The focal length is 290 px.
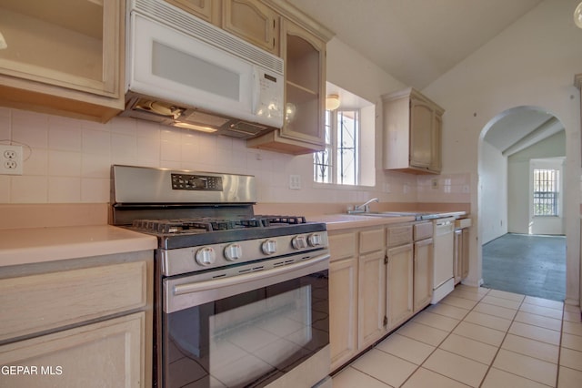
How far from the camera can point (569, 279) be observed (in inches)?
113

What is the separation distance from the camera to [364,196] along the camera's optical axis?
2.92 m

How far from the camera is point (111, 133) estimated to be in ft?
4.51

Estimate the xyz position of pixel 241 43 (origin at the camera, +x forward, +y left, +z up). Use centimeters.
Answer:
(148, 25, 77)

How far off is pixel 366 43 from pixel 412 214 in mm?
1691

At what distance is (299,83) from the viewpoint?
6.57ft

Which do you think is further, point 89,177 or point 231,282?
point 89,177

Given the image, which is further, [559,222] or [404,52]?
[559,222]

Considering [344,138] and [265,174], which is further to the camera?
[344,138]

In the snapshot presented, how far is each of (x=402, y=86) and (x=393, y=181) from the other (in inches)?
49.5

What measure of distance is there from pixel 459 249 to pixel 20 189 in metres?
3.58

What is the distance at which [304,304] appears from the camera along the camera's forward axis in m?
1.33

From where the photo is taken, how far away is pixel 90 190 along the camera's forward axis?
130 centimetres

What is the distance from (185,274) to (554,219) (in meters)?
10.8

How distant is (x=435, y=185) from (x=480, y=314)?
172 centimetres

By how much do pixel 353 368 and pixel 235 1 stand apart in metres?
2.15

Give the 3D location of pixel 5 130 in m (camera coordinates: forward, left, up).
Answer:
(1.13, 1.12, 0.25)

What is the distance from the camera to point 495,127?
17.7ft

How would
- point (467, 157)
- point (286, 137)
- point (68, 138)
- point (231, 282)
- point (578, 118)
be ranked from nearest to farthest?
point (231, 282), point (68, 138), point (286, 137), point (578, 118), point (467, 157)

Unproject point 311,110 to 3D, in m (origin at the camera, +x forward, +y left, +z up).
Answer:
(2.01, -0.14, 0.58)

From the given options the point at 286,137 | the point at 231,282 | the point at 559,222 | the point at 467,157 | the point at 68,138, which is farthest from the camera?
the point at 559,222

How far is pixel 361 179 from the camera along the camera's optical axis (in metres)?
3.13

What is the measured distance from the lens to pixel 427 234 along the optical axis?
7.83ft
